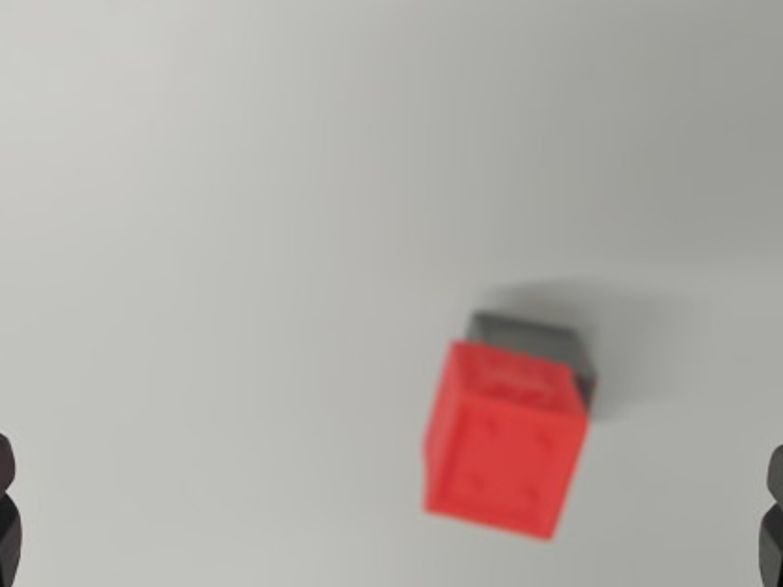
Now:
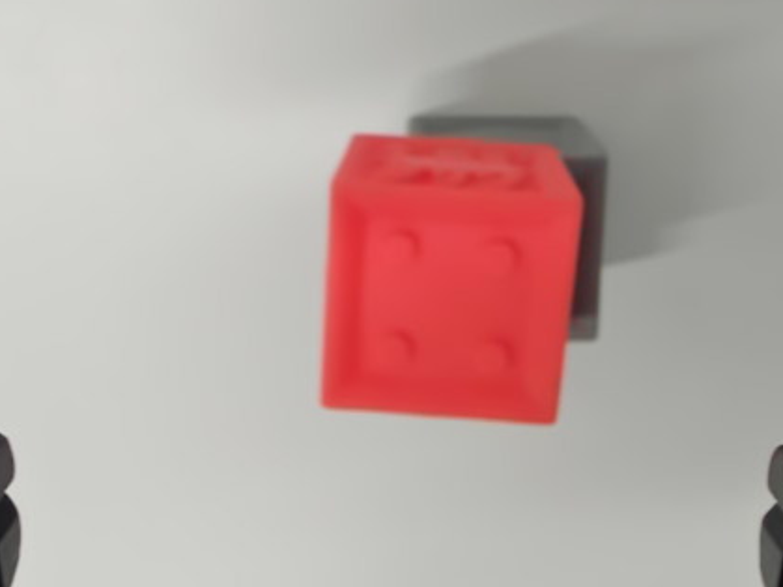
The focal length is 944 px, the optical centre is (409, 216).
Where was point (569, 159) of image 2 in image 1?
[576, 377]
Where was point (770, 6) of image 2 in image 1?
[706, 284]
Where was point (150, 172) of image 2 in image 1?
[298, 320]
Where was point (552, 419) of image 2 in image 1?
[551, 537]
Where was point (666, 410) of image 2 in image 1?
[600, 520]
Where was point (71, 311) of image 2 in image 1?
[224, 399]
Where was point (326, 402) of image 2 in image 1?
[425, 509]
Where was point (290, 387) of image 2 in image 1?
[357, 469]
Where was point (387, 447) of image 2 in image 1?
[413, 518]
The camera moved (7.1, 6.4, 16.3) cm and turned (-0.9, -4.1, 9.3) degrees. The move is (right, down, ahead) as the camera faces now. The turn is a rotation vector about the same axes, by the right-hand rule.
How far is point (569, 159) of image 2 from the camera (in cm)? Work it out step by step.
Same point in image 1: (576, 377)
Lens distortion: small
Corrected for the turn = (576, 377) rotated by (0.9, 4.1, -9.3) degrees = (669, 329)
Disparity in y = 329 - 159 = 170 px
Pixels from centre = 329 - 216 = 113 px
Depth = (focal length * move down - pixels from centre * move ahead) / disparity = (944 * 6.4 - 113 * 16.3) / 170 = (6041.6 - 1841.9) / 170 = 4199.7 / 170 = 24.7 cm
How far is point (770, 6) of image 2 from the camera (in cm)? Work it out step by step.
Same point in image 1: (706, 284)
Lens distortion: small
Corrected for the turn = (706, 284) rotated by (0.9, 4.1, -9.3) degrees = (788, 215)
Disparity in y = 215 - 6 = 209 px
Pixels from centre = 215 - 216 = -1 px
Depth = (focal length * move down - pixels from centre * move ahead) / disparity = (944 * 6.4 - (-1) * 16.3) / 209 = (6041.6 - (-16.3)) / 209 = 6057.9 / 209 = 29.0 cm
